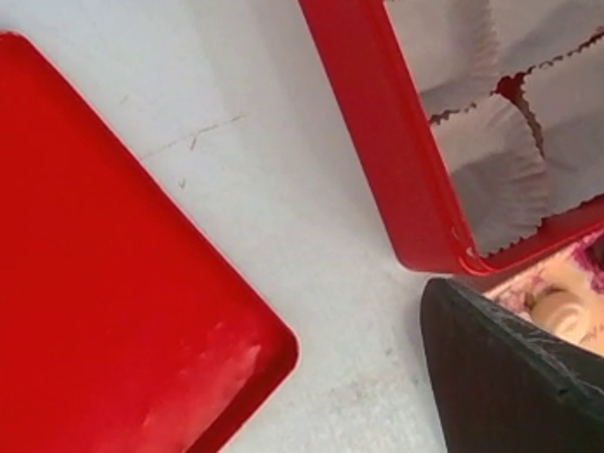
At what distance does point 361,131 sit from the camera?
36.1 cm

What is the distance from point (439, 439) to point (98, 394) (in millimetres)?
171

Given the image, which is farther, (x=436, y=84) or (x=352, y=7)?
(x=436, y=84)

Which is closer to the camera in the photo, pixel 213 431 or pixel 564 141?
pixel 213 431

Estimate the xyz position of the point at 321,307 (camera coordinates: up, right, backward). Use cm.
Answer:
(-3.9, 0.8, -36.4)

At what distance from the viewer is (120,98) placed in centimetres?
33.2

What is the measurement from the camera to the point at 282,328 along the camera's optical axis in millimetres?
350

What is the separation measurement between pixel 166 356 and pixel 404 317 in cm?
12.0

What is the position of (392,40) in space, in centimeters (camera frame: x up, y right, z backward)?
(7.6, 3.6, -31.2)

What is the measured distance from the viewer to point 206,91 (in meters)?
0.347

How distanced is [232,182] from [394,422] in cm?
14.2

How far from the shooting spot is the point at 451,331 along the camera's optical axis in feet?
0.443

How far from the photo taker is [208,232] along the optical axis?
345 mm

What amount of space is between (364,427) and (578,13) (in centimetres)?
23.5

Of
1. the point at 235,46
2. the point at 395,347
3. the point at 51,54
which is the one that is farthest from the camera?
the point at 395,347

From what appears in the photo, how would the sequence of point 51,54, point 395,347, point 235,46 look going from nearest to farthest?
point 51,54 → point 235,46 → point 395,347

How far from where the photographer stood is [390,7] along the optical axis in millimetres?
363

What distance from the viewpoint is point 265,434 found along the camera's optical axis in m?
0.352

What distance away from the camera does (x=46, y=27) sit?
32.1 centimetres

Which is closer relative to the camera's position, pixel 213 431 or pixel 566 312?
pixel 213 431

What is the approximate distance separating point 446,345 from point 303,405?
0.232 m

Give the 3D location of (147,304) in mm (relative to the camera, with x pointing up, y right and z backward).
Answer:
(-35, -70, -332)

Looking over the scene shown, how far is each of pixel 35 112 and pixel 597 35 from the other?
0.287 metres
